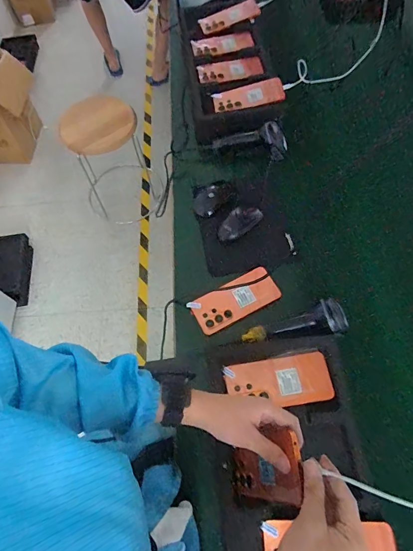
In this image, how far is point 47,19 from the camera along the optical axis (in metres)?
2.145

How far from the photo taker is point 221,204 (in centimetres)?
75.6

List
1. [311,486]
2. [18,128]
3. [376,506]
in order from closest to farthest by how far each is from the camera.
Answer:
[311,486] → [376,506] → [18,128]

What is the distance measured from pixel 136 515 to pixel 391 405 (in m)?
0.402

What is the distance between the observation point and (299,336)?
0.600 m

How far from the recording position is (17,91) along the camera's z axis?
4.724ft

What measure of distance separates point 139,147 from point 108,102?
1.242ft

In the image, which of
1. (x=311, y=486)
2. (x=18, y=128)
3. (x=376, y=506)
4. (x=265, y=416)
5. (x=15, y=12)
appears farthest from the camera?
(x=15, y=12)

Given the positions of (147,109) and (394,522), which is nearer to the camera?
(394,522)

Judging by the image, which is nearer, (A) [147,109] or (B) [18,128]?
(B) [18,128]

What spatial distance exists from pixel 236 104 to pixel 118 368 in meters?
0.694

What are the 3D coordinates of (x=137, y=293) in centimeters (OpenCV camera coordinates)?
(-28.2, 7.5, 141.9)

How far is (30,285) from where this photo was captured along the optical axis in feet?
4.724

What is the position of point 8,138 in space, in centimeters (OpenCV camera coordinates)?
(-87.7, -60.7, 152.8)

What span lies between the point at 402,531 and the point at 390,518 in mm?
17

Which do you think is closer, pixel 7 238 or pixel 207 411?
pixel 207 411

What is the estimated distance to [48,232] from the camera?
61.95 inches

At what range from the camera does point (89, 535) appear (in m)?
0.245

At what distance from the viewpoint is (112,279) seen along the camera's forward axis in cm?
145.7

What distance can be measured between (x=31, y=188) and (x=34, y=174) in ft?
0.308

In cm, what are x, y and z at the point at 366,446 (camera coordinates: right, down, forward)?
(22.6, 24.2, 48.6)

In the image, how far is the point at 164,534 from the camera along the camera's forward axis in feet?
1.332

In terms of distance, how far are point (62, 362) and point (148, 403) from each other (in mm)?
106
